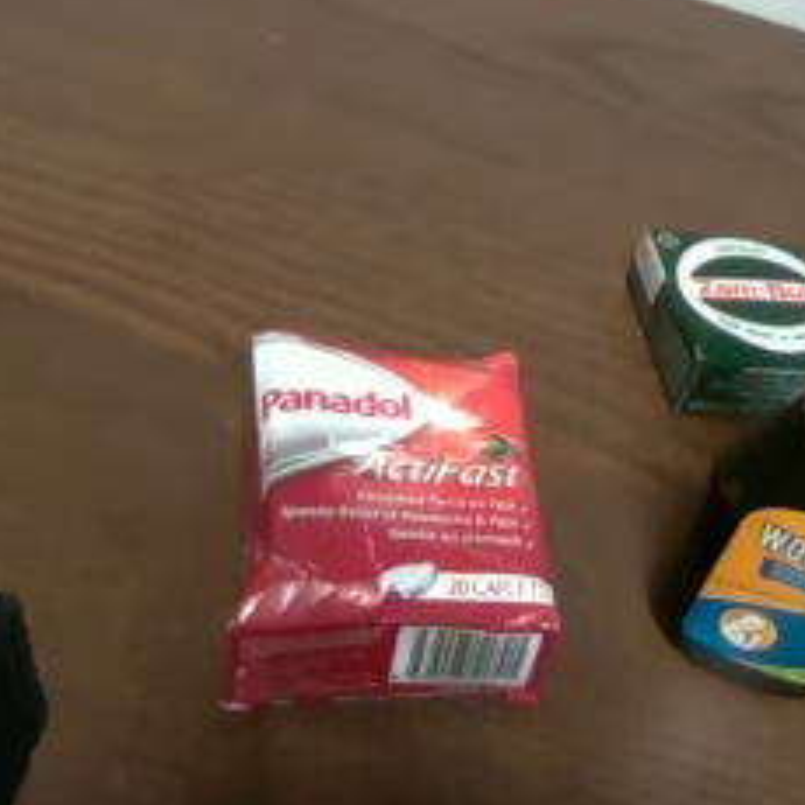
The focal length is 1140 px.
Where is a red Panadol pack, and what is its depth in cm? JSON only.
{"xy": [393, 607], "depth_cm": 23.8}
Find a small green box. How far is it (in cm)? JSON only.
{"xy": [736, 306], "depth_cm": 35.9}
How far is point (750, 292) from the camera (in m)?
0.366
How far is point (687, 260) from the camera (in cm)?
37.4
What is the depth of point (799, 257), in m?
0.385
